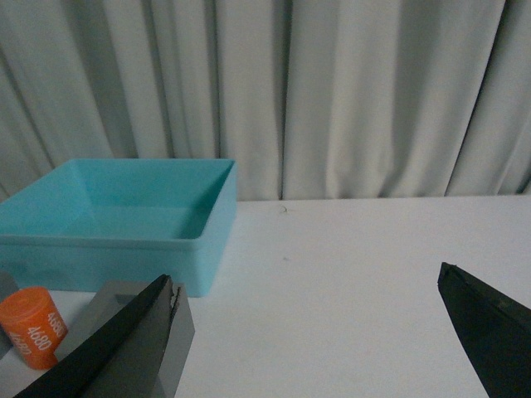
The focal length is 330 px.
Q1. What lateral offset separates the cylinder seen at [32, 326] from the gripper's fingertips?
A1. left 0.244m

Q2. the square-hole cube seen at [182, 337] less than 0.7m from the end effector fingertips
A2. yep

Q3. Vertical offset of the cylinder seen at [32, 326] w.r.t. gripper axis, tool frame.
A3. down 0.204m

Q4. Does the TCP fall short of the cylinder seen at [32, 326] after 0.08m along its heading?
A4. yep

